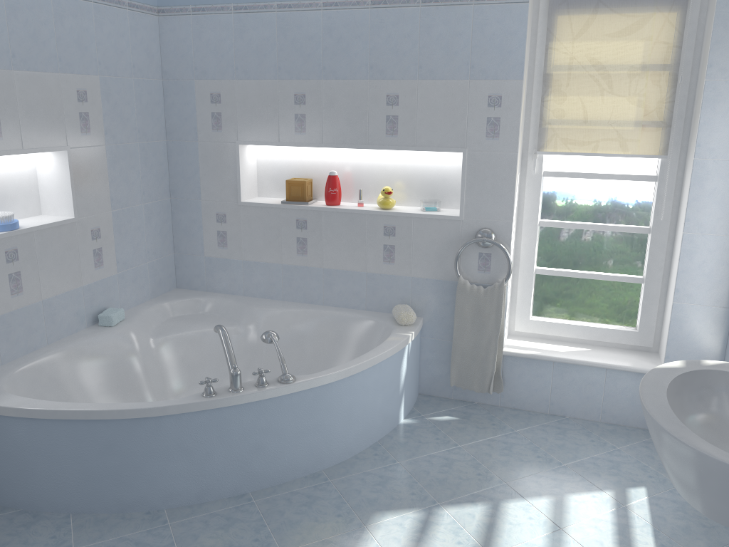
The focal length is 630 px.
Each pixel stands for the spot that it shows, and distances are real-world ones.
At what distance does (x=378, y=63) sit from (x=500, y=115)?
661 millimetres

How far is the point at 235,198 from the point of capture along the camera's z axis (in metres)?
3.58

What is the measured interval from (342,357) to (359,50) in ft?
5.23

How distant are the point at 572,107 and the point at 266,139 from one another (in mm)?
1583

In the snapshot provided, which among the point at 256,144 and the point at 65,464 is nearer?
the point at 65,464

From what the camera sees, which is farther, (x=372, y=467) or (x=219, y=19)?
(x=219, y=19)

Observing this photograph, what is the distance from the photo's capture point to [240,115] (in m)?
3.44

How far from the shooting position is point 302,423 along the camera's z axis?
8.69ft

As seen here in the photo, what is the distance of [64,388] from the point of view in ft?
9.44

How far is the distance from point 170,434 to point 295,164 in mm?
1763

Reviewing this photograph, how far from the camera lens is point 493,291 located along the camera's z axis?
3.16m

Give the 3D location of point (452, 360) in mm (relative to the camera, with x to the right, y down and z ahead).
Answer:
(463, 456, 3326)

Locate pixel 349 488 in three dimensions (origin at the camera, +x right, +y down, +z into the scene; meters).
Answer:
(-0.06, 0.90, 2.64)

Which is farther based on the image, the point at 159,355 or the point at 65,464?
the point at 159,355

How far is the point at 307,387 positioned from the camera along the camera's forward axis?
103 inches

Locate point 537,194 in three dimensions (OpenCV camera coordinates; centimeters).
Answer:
(89, -41, 322)

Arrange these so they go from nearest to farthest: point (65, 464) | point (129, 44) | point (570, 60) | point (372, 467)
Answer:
point (65, 464) < point (372, 467) < point (570, 60) < point (129, 44)

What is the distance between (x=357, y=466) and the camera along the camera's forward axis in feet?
9.16

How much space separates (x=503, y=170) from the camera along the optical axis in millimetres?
3067

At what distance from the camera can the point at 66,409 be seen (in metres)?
2.33

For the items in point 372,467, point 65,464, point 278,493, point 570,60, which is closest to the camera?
point 65,464

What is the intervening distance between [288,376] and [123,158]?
157 centimetres

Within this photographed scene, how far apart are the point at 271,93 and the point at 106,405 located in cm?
182
